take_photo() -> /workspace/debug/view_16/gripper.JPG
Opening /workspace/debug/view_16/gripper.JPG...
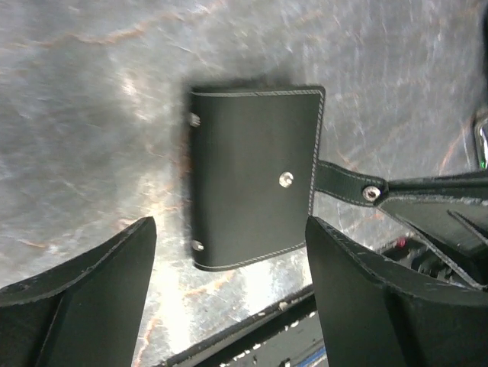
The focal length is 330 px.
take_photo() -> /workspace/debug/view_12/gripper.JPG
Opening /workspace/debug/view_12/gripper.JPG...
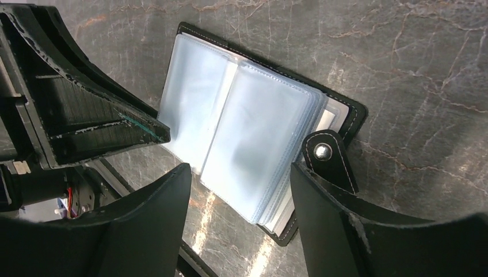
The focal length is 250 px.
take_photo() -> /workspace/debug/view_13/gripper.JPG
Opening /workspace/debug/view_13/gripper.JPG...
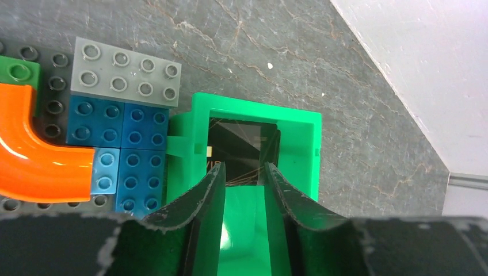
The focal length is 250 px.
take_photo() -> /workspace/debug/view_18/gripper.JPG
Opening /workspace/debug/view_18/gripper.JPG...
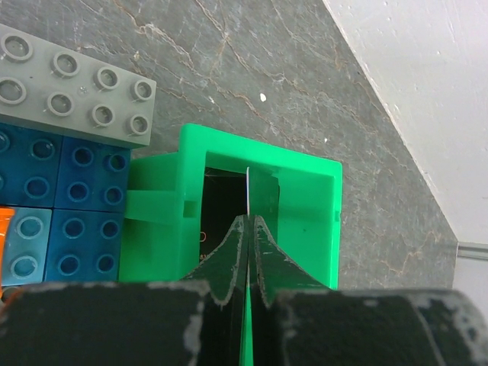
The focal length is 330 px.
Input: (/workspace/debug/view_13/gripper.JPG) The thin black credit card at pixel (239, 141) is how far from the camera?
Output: ~8.7 inches
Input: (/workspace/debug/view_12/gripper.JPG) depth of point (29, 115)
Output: ~5.9 inches
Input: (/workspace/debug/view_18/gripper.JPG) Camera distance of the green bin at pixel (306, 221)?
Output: ~8.6 inches
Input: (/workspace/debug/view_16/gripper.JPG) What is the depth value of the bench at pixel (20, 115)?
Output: ~5.2 inches
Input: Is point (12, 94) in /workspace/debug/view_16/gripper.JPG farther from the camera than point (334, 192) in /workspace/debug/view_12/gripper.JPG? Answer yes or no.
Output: yes
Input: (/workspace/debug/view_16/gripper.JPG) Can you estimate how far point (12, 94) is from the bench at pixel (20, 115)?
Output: ~0.3 inches
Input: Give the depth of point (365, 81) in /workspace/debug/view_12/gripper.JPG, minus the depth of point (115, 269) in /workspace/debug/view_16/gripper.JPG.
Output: 1.2 inches
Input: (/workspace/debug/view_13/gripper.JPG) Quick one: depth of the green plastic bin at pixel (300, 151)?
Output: ~8.9 inches
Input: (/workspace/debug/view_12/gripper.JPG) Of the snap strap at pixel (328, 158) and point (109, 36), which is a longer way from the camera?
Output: point (109, 36)
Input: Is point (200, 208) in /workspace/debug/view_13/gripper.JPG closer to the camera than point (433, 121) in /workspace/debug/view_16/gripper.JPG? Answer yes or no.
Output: yes
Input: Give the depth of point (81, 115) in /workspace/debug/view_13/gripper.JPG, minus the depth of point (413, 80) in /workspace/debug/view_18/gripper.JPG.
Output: -9.3 inches
